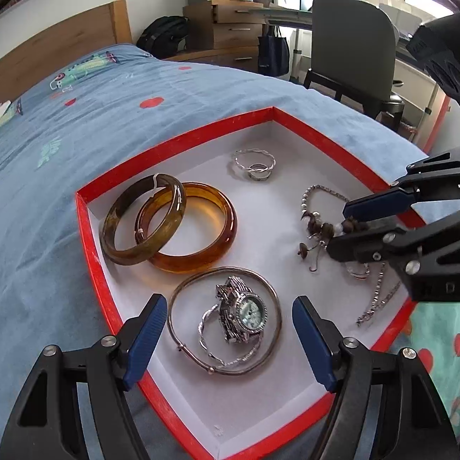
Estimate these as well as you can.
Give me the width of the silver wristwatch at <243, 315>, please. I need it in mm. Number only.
26
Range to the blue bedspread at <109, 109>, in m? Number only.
0.315
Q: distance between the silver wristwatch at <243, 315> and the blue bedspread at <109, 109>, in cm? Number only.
42.5
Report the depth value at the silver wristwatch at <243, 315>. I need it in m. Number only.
0.116
